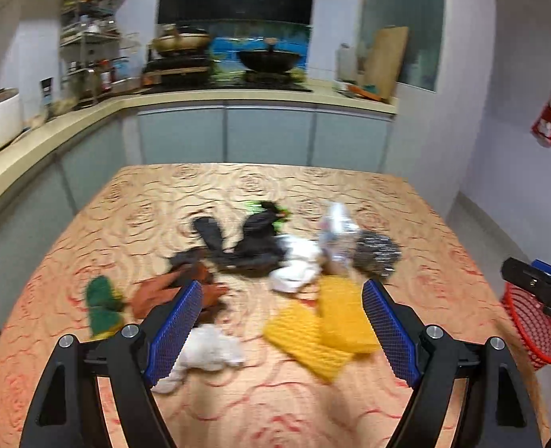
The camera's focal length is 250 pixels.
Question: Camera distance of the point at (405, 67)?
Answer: 31.9 inches

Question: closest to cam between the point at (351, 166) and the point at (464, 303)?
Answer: the point at (464, 303)

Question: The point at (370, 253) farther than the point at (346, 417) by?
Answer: 4.5 inches

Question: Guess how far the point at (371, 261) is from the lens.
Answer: 10.1 inches

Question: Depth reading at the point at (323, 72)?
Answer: 50.5 inches

